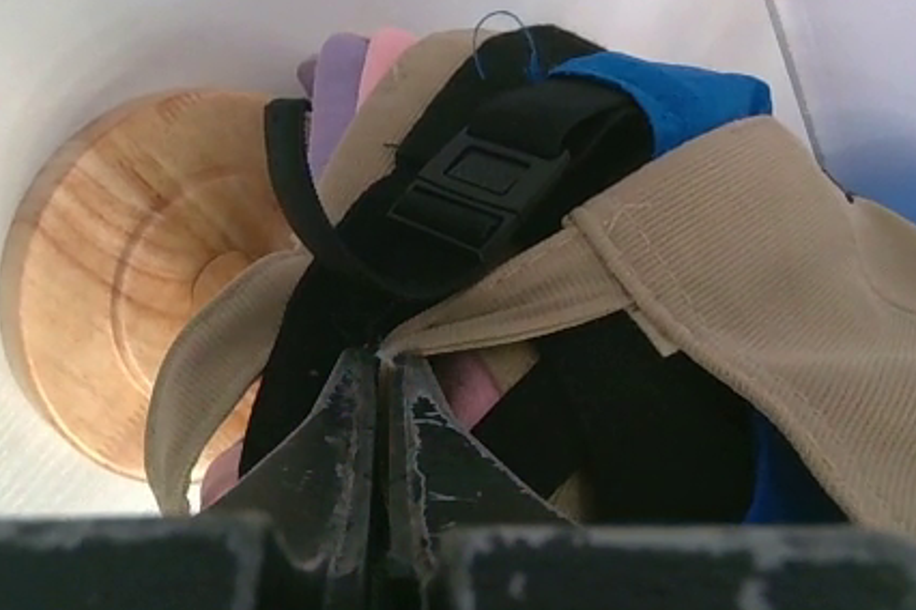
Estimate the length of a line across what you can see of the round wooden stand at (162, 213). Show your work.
Physical span ≈ 13.4 cm
Endpoints: (37, 410), (240, 93)
Span in the image = sqrt((240 - 37)^2 + (410 - 93)^2) = 376 px
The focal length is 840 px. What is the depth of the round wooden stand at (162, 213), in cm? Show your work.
Depth = focal length * physical span / span in the image = 840 * 13.4 / 376 = 29.9 cm
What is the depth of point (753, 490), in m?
0.141
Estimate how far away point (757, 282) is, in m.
0.152
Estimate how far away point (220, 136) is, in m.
0.303
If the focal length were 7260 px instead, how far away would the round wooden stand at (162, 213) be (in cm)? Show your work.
Depth = focal length * physical span / span in the image = 7260 * 13.4 / 376 = 258.7 cm
